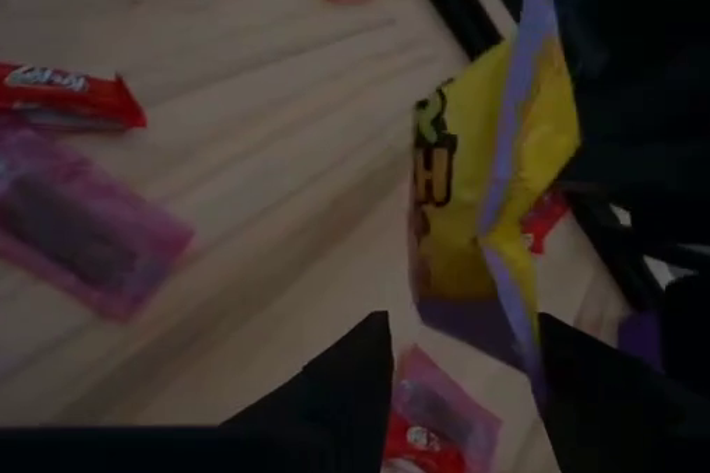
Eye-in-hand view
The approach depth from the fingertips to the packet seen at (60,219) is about 129 mm.
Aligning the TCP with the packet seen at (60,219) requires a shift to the left.
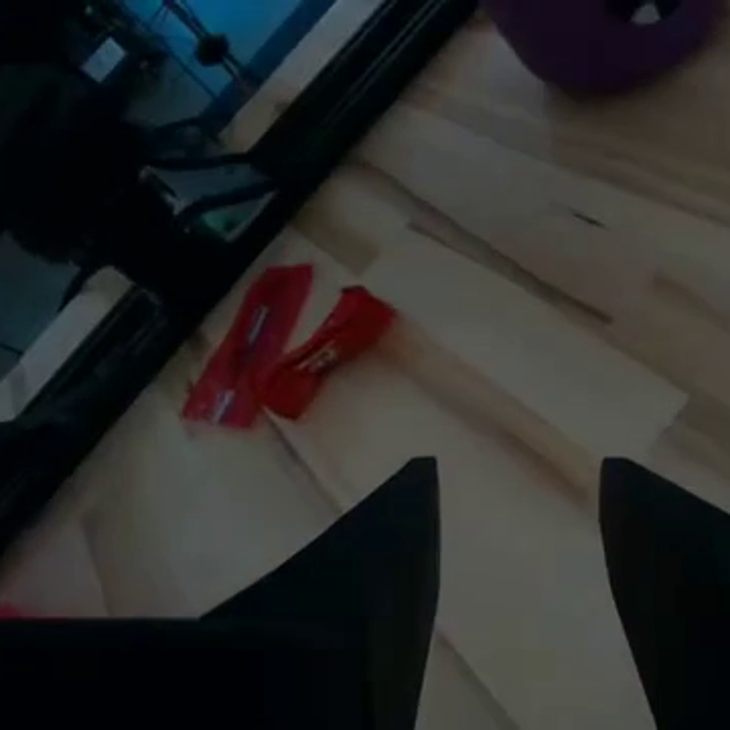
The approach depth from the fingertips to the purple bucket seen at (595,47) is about 255 mm.
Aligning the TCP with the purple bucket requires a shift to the right.
